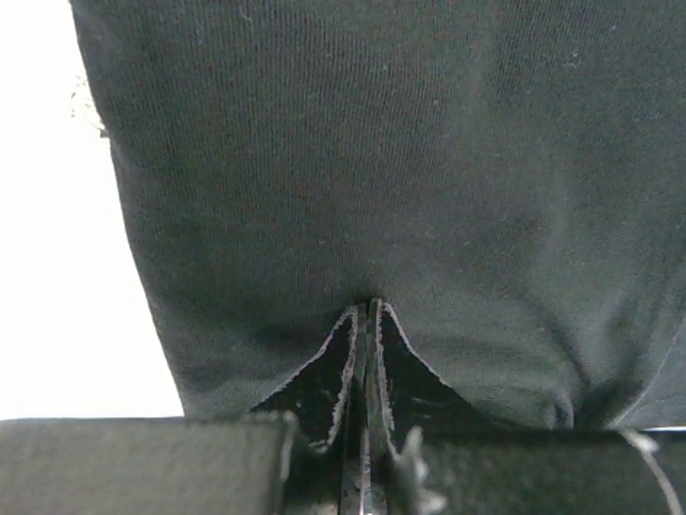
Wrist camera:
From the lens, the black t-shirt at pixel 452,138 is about 109 millimeters away.
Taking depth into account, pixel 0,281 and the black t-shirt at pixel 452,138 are 97 millimeters apart.
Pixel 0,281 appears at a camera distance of 120 millimeters.
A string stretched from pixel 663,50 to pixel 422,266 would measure 68 millimeters.
